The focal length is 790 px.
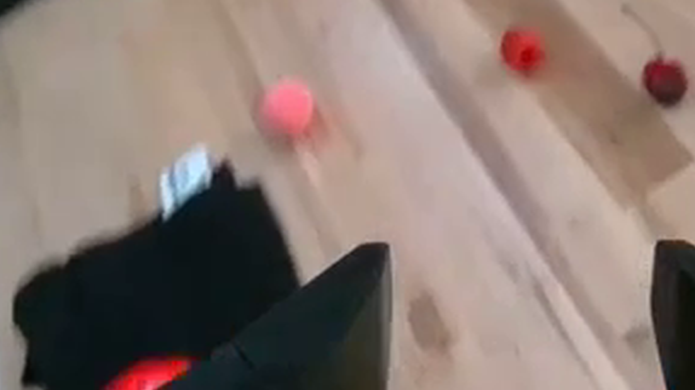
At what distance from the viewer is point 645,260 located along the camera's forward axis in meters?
0.350

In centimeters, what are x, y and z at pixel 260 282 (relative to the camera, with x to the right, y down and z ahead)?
(-4.4, 4.6, 43.6)

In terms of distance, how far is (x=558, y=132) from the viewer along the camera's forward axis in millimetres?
397

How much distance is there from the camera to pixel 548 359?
35.3 centimetres

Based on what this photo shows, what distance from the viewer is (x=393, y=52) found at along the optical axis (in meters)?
0.471

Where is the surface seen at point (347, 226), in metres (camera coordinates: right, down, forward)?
(0.002, 0.017, 0.435)

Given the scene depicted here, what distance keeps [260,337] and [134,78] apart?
52.0 centimetres

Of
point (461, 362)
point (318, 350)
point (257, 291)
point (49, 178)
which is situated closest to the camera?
point (318, 350)

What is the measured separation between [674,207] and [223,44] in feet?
1.053

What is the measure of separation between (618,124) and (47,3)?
0.482 meters

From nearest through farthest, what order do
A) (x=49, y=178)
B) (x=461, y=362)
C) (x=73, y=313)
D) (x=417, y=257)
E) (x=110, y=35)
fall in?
1. (x=461, y=362)
2. (x=417, y=257)
3. (x=73, y=313)
4. (x=49, y=178)
5. (x=110, y=35)

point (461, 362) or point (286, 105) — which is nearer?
point (461, 362)

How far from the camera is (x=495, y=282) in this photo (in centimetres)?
38.0

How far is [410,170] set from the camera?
0.431 metres

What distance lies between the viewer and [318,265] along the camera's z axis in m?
0.432

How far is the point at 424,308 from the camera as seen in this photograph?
1.288 ft

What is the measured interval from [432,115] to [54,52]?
33.4cm

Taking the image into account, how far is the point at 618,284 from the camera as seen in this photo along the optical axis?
35.1cm

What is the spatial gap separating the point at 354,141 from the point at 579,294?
0.530ft

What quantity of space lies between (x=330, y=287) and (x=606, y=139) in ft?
1.056

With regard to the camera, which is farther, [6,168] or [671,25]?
[6,168]

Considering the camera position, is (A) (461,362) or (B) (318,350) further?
(A) (461,362)

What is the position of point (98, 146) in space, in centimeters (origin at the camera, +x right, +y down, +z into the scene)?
(-16.5, -3.4, 55.8)
